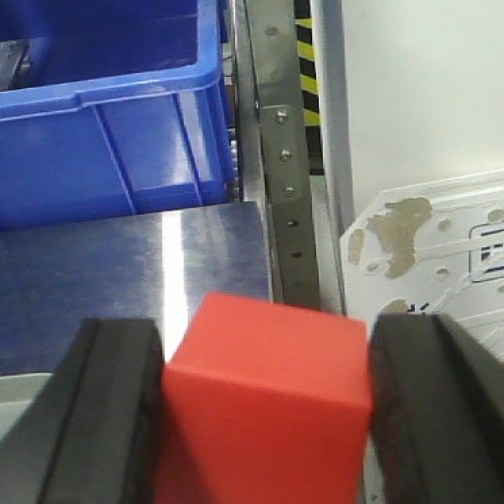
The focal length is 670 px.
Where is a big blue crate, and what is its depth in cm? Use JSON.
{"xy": [116, 131], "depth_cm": 57.6}
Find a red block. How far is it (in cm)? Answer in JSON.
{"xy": [266, 381], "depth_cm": 9.2}
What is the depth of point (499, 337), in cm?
97.7
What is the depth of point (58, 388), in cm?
9.0
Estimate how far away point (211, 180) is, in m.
0.62
